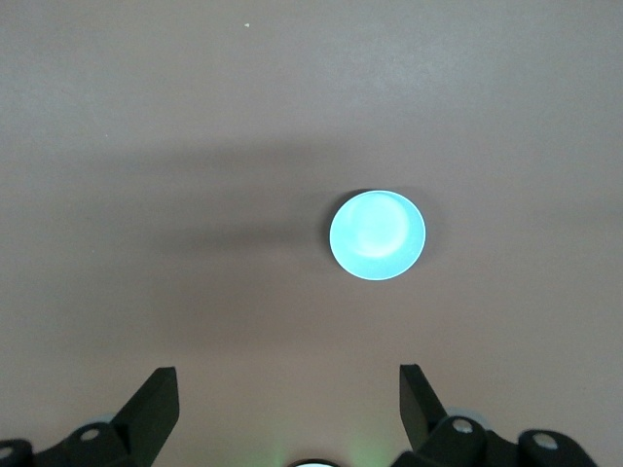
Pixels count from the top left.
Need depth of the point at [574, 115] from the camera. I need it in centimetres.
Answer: 46.0 centimetres or so.
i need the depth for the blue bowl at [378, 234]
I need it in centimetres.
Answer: Roughly 52.0 centimetres from the viewpoint.
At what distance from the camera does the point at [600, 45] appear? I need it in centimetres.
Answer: It's roughly 43.4 centimetres from the lens.
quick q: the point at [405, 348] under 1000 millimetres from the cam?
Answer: yep
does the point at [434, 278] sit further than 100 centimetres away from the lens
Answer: nope
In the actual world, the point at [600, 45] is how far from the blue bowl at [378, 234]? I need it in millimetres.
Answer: Best guess: 339 millimetres.
